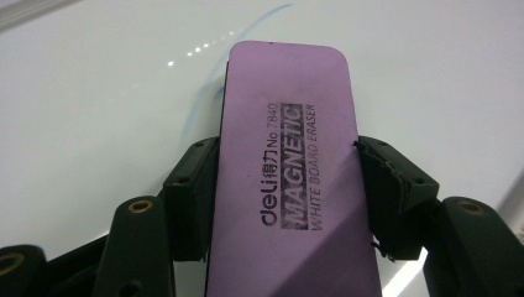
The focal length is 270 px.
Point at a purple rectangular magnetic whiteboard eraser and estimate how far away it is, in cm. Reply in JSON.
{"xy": [292, 249], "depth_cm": 7.5}
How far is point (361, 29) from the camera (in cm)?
16.4
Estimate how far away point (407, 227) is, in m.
0.068
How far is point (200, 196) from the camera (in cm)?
7.0
